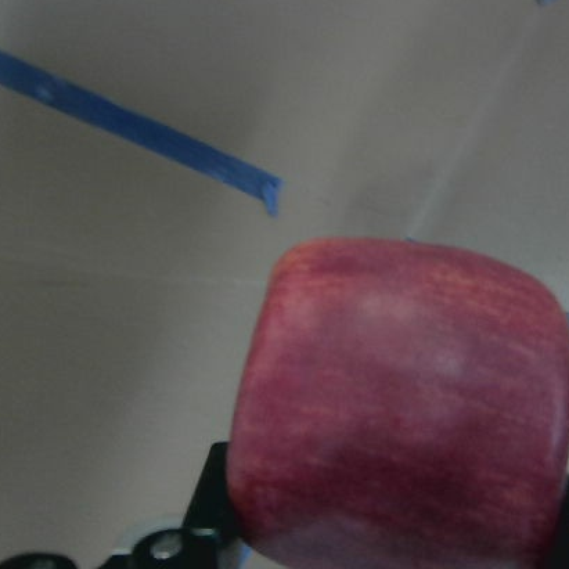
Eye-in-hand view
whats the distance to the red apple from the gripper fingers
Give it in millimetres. around 46 mm
